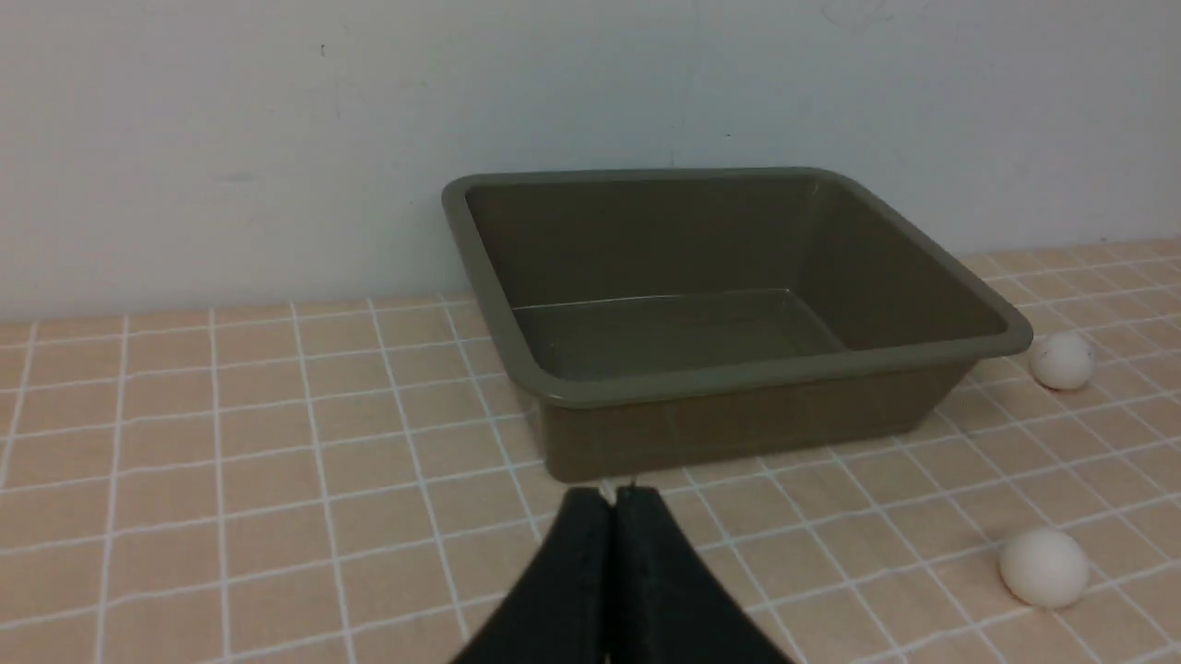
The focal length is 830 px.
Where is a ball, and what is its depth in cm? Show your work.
Location: (1043, 559)
Edges: (1043, 527), (1043, 607)
Apparent span = 607 - 527 = 80 px
Actual span ≈ 3.8 cm
Distance from the camera = focal length * actual span / apparent span = 830 * 3.8 / 80 = 39.4 cm
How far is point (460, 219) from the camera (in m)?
0.487
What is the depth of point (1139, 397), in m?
0.593
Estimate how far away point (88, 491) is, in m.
0.404
